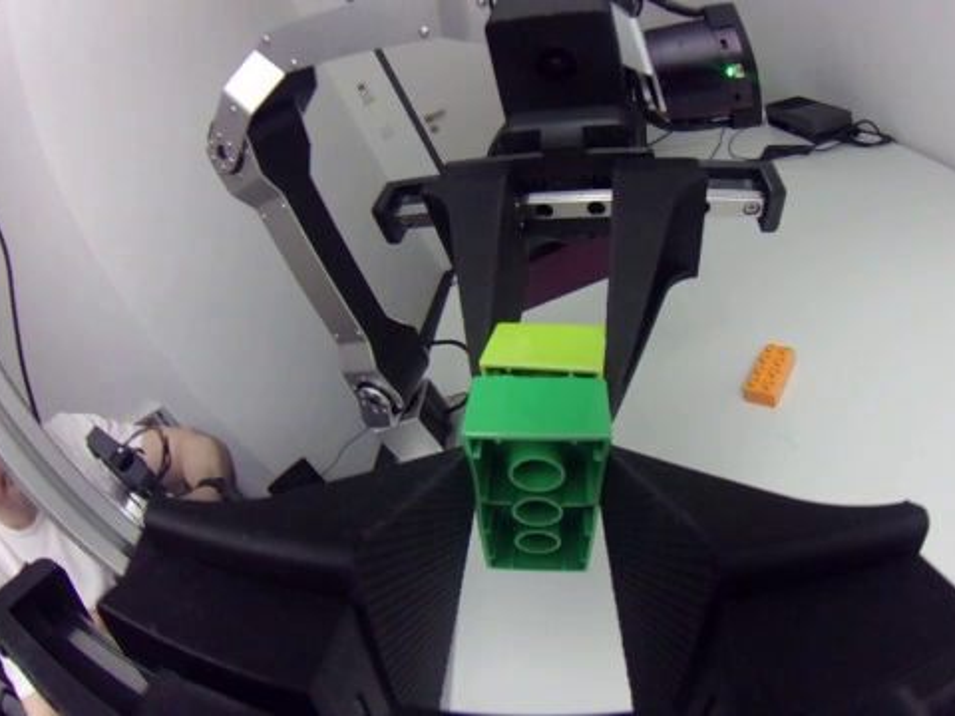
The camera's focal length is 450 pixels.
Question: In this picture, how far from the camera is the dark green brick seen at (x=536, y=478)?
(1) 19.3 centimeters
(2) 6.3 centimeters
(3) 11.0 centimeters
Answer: 3

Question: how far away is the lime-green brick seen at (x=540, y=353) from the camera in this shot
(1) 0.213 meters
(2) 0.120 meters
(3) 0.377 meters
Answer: 2

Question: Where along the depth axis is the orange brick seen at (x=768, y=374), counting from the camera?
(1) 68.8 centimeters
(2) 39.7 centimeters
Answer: 2

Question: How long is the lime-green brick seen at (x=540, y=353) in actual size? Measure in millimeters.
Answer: 31 millimeters

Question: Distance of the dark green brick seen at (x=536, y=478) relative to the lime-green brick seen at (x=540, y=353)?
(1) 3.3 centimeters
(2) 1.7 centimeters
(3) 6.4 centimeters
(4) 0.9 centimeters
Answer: 1

